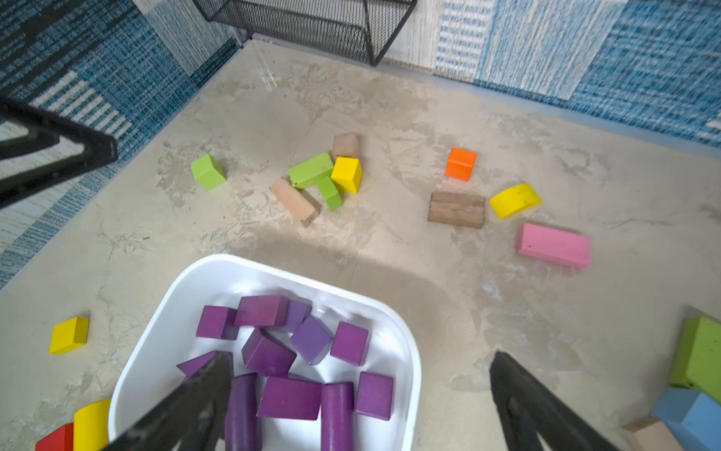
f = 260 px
The point at <662, 48> is it farther from camera than the point at <464, 16>? Answer yes or no.
No.
Is the point at <268, 86> set back farther from the camera than the point at <544, 22>? Answer yes or no.
Yes.
Is the point at <293, 148> nearer the camera than the point at <144, 392> is? Answer yes or no.
No.
From this vantage point, how far off is the point at <669, 200>?
About 28.0 centimetres.
